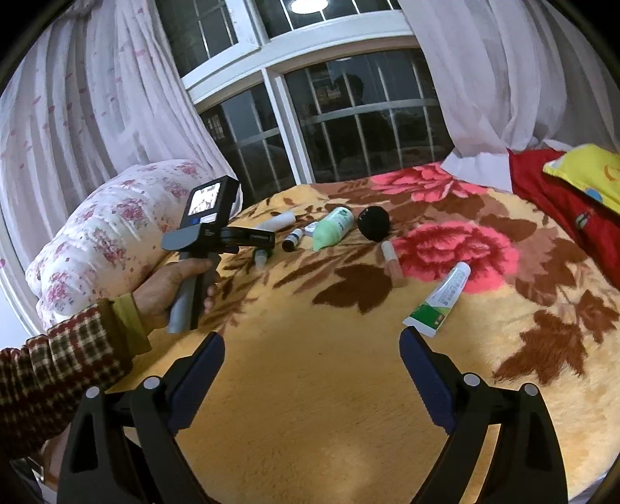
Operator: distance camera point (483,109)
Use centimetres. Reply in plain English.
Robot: In camera coordinates, point (483,109) has a depth of 32.6 centimeters.
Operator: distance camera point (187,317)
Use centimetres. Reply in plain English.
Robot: In camera coordinates, point (187,317) has a depth of 25.4 centimeters.
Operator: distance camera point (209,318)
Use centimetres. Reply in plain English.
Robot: In camera coordinates, point (209,318) has a depth of 33.0 centimeters.
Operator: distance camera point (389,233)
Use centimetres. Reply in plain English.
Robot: In camera coordinates, point (389,233) has a depth of 38.9 centimeters.
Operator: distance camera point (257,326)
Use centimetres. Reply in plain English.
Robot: In camera coordinates, point (257,326) has a depth of 28.9 centimeters.
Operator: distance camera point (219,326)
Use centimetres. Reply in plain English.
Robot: In camera coordinates, point (219,326) has a depth of 30.4 centimeters.
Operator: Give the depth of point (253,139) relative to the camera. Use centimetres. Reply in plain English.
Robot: From the viewpoint of this photo, point (253,139) is 74.1 centimeters away.
